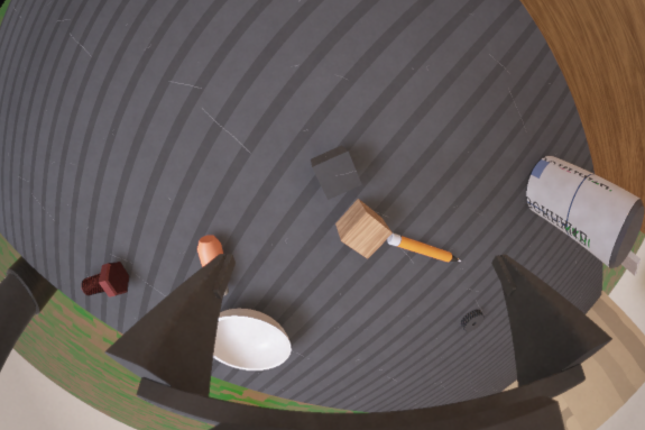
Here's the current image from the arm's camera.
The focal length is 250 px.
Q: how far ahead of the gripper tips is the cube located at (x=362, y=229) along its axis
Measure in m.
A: The remaining forward travel before the fingers are even with the cube located at (x=362, y=229) is 0.077 m.
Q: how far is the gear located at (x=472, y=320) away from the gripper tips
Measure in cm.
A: Measured at the fingertips, my distance to the gear located at (x=472, y=320) is 27.8 cm.
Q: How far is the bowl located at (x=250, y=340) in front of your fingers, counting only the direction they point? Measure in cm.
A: In the pointing direction, the distance still to close between the jaws and the bowl located at (x=250, y=340) is 5.3 cm.
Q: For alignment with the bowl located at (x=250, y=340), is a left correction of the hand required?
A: Yes
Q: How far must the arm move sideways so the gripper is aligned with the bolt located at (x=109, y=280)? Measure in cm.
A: The left/right displacement of the bolt located at (x=109, y=280) relative to the tool tip is 21.8 cm left.
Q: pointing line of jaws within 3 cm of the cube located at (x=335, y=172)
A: Yes
